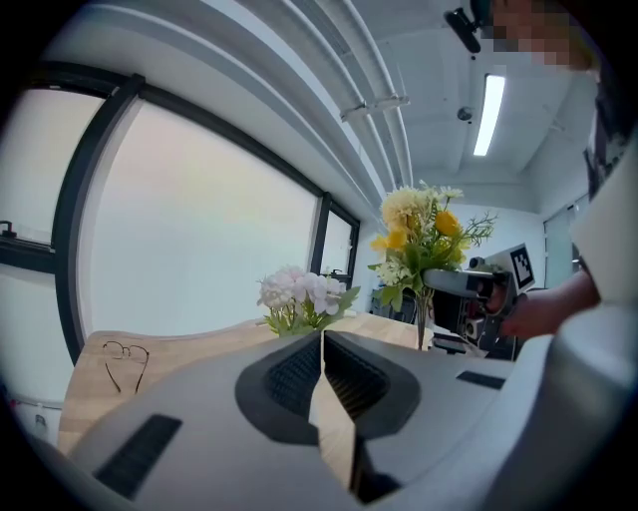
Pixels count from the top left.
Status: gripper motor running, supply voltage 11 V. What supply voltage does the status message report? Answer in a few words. 11 V
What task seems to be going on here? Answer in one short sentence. Someone seems to be arranging flowers using a hand-held gripper.
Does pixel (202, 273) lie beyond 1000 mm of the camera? no
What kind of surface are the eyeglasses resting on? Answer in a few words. A light wooden tabletop.
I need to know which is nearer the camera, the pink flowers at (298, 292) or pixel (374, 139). the pink flowers at (298, 292)
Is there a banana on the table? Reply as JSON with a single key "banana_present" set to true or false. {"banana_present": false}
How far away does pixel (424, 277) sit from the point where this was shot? about 165 mm
